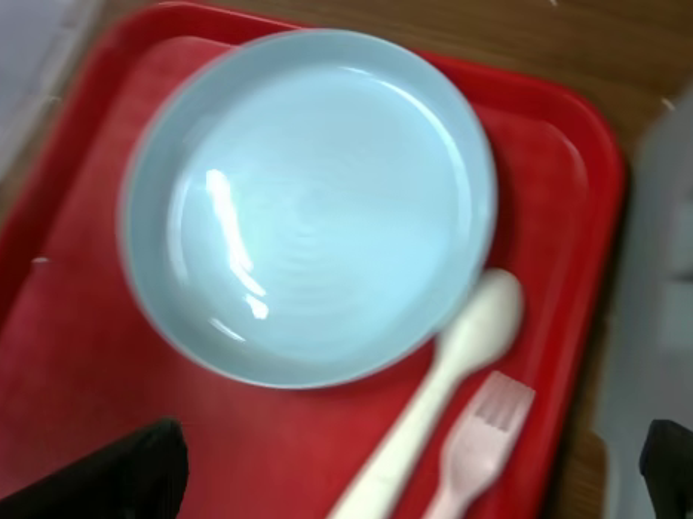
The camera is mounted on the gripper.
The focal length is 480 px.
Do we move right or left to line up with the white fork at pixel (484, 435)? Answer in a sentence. With respect to the fingers, the white fork at pixel (484, 435) is located on the right.
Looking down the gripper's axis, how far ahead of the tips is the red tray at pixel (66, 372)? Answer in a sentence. Along the tool axis, the red tray at pixel (66, 372) sits beyond the tool tip by 12.7 cm.
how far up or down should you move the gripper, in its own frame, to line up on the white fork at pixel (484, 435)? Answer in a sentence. The gripper's vertical error to the white fork at pixel (484, 435), expressed in its own frame, is 8.5 cm down.
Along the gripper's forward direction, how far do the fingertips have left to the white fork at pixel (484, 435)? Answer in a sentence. Ignoring sideways offset, the white fork at pixel (484, 435) is ahead of the fingertips along the gripper's pointing direction by 9.1 cm.
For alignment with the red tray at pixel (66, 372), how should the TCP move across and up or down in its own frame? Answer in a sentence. To line the gripper up with the red tray at pixel (66, 372) in its own frame, it should move 18.1 cm to the left and 8.1 cm down.
